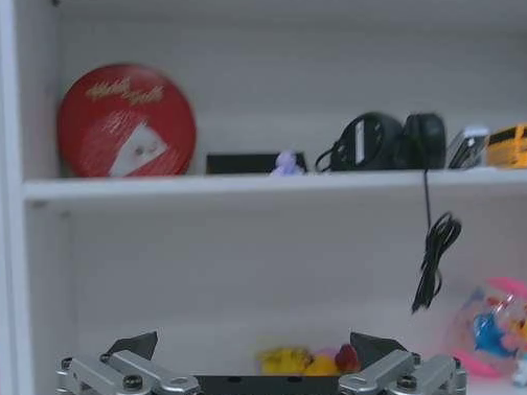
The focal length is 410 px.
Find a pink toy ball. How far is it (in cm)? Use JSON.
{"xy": [482, 337], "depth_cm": 70.0}
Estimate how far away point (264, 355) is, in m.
0.680
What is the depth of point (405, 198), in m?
0.684
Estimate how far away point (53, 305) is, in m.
0.561
